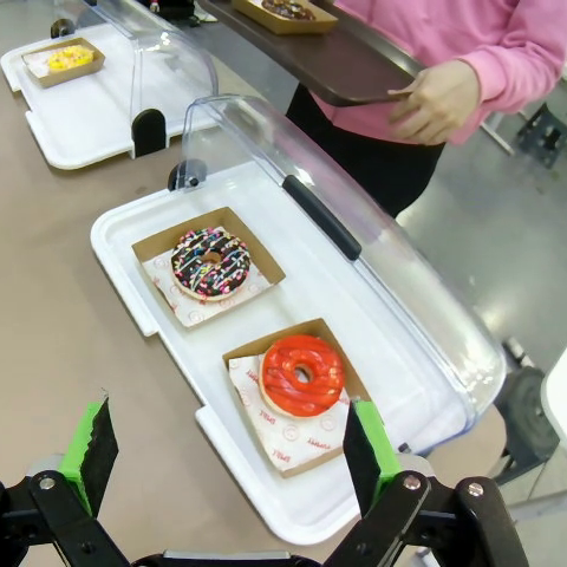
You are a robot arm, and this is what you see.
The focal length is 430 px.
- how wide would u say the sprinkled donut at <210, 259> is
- 9.1 centimetres
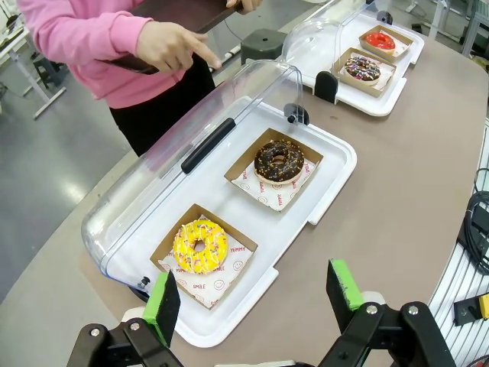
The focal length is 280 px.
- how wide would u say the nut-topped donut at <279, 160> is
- 9.1 centimetres
